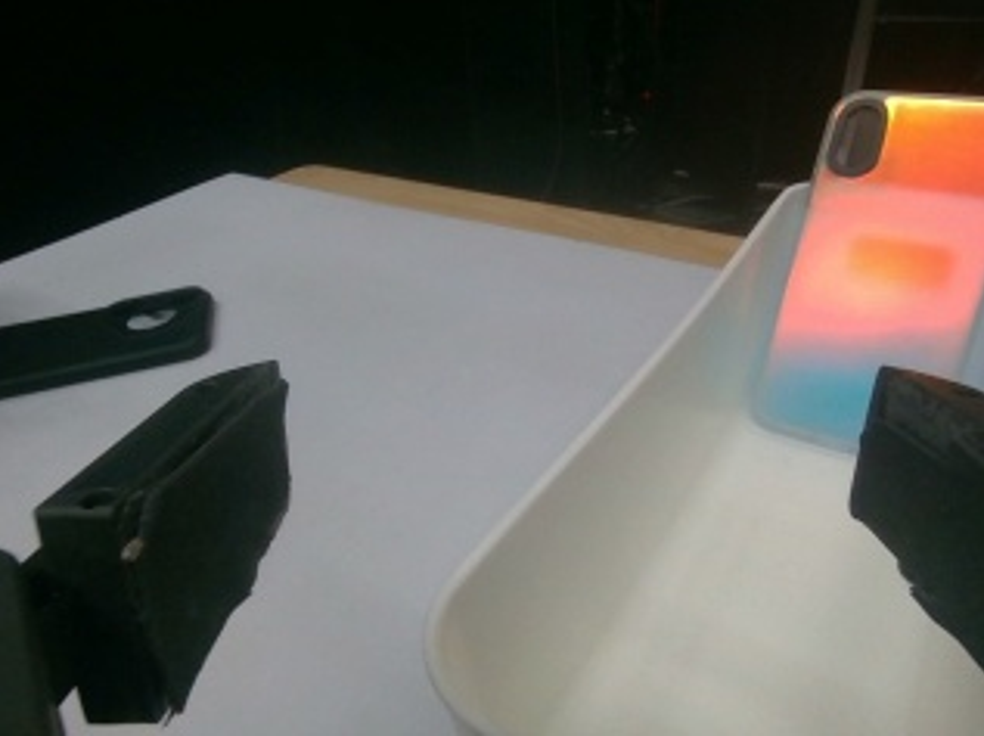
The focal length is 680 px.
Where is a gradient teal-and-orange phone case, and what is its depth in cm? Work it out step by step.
Position in the image: (898, 271)
Opposite edges: (845, 445), (942, 97)
Size in the image = sqrt((942 - 845)**2 + (445 - 97)**2) = 361 px
Real size ~ 14.4 cm
Distance = focal length * real size / size in the image = 680 * 14.4 / 361 = 27.1 cm
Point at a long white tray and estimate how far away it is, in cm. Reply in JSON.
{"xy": [591, 504], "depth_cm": 18.0}
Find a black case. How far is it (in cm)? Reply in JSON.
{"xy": [54, 352], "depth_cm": 39.1}
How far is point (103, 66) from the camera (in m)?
1.13
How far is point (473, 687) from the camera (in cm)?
14.1
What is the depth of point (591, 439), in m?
0.17
